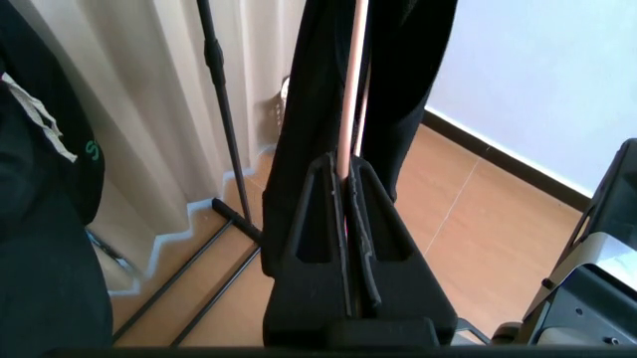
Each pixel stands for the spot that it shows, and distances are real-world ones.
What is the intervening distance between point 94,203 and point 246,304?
0.665 meters

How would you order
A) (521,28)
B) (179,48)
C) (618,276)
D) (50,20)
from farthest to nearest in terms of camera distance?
(521,28) > (179,48) > (50,20) > (618,276)

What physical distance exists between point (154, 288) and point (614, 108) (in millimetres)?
1713

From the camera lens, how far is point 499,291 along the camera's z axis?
1199 millimetres

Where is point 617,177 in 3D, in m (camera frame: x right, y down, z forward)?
(0.392, -0.002, 0.425)

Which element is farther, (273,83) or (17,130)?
(273,83)

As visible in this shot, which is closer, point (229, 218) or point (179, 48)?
point (179, 48)

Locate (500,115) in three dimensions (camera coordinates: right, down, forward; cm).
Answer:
(77.5, -27.1, 138.0)

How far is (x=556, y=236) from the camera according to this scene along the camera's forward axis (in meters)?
1.347

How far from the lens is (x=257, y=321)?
1.106 meters

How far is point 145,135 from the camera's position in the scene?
0.902 metres

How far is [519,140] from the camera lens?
1393 millimetres

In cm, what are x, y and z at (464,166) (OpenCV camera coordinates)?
(68.9, -6.0, 153.1)

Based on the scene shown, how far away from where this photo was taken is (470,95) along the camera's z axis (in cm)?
141.3

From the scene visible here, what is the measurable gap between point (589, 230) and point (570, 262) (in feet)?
0.153

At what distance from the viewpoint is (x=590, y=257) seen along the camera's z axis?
0.354 m

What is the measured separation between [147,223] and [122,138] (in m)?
0.448

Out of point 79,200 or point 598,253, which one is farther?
point 79,200

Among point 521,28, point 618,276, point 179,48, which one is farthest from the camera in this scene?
point 521,28

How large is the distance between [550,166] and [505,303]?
0.626m

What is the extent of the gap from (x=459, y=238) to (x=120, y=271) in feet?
4.105

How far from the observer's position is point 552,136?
4.242 ft

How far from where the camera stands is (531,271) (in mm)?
1252
